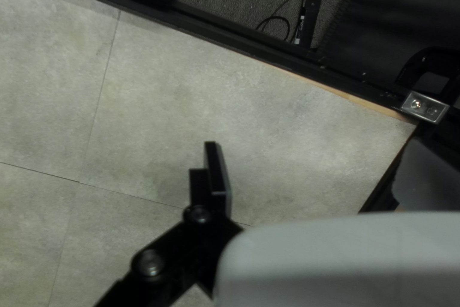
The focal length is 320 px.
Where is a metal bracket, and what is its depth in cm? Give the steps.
Pixel: (421, 106)
Edges: (420, 118), (429, 97)
Apparent size = √((429 - 420)² + (118 - 97)²) = 23 px
Physical size ≈ 2.0 cm
Depth = focal length × physical size / apparent size = 320 × 2.0 / 23 = 27.8 cm
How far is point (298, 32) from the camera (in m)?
1.115
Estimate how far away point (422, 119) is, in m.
0.305
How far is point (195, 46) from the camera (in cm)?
27.3
